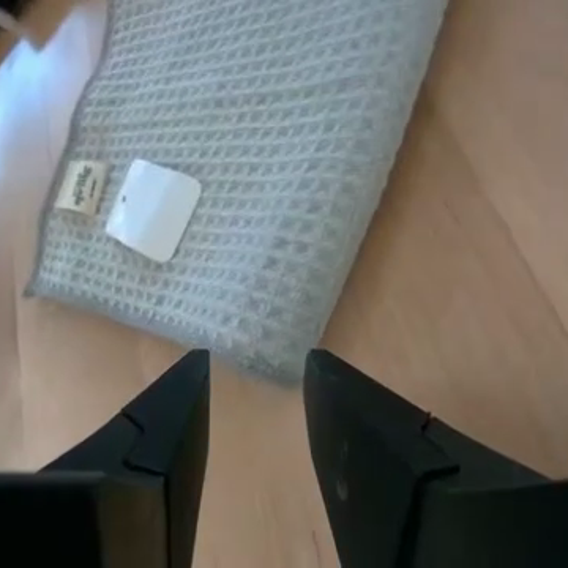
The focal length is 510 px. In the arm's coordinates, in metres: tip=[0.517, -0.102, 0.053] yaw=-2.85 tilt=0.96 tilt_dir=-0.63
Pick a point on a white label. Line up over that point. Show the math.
White label: at (152, 209)
Where the gripper would land: (373, 403)
Gap right in the image ≈ -0.083 m
Gap up in the image ≈ 0.090 m
Image right, in the arm's axes = (cos(yaw), sin(yaw)) = (cos(-2.85), sin(-2.85)) = (-0.958, -0.287)
Image up, in the arm's axes = (-sin(yaw), cos(yaw)) = (0.287, -0.958)
Move = gap right * image right + gap up * image up = -0.083 * (-0.958, -0.287) + 0.090 * (0.287, -0.958) = (0.105, -0.062) m
Target = tip + move = (0.517, -0.102) + (0.105, -0.062) = (0.622, -0.164) m
Length of the move = sqrt(0.105^2 + (-0.062)^2) = 0.122 m
Lined up before moving (within 0.02 m)? 0.122 >= 0.02, so no
